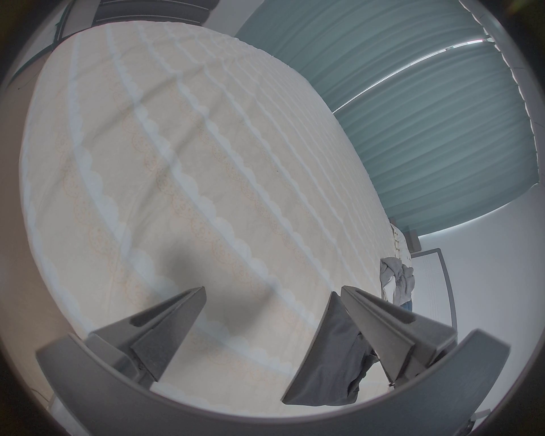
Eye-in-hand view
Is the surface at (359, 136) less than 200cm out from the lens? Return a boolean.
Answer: true
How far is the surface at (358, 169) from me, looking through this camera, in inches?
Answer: around 31.1in
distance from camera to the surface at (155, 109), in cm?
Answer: around 12.0cm
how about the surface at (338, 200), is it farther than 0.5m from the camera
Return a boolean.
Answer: false
